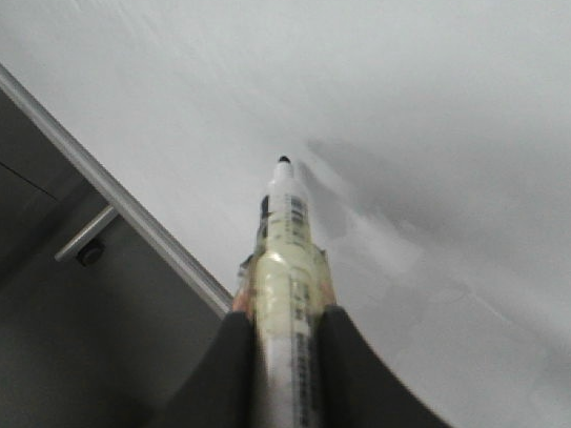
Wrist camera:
Of the point at 24,32 and the point at 491,110, nearest the camera position is the point at 491,110.
In camera coordinates, the point at 534,107 has a depth of 0.12 m.
From the viewpoint of this photo, the point at 210,219 is 0.26 m away.
Taking the point at 460,150 as the reference, the point at 181,175 is farther away by 0.12 m.
In this image, the depth of the point at 172,375 is roughly 1.11 m.
